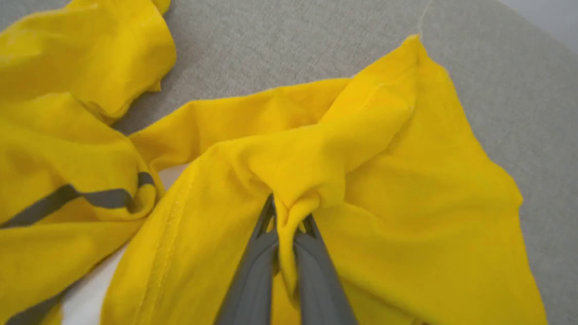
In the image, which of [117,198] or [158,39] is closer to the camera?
[117,198]

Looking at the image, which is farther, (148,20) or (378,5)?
(378,5)

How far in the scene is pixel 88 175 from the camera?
3.82 inches

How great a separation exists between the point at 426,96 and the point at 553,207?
114 mm

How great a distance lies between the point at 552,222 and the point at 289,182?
185 millimetres

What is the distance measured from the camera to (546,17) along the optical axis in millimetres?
309

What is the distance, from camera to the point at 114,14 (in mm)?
138

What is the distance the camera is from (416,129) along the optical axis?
149 mm

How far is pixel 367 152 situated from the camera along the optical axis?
125 mm

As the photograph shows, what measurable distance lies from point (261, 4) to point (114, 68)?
0.340 ft

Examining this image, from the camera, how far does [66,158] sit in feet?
0.312

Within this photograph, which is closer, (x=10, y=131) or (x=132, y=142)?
(x=10, y=131)

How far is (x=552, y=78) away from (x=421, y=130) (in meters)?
0.157

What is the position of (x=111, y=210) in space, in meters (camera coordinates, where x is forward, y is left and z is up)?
(0.102, 0.074, -0.020)

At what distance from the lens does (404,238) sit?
0.125 meters

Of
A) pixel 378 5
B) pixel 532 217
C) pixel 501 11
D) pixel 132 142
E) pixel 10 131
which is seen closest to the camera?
pixel 10 131

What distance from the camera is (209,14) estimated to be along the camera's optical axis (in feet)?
0.542

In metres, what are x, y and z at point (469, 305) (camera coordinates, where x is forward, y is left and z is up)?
(0.123, -0.091, -0.072)

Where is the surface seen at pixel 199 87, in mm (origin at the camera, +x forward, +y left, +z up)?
(149, 53, 44)

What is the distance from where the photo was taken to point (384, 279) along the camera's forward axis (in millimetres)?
116

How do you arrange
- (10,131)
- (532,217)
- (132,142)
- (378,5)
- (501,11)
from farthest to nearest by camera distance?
1. (501,11)
2. (378,5)
3. (532,217)
4. (132,142)
5. (10,131)

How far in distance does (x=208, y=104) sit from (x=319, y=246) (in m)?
0.090

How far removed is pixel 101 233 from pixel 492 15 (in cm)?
32.0
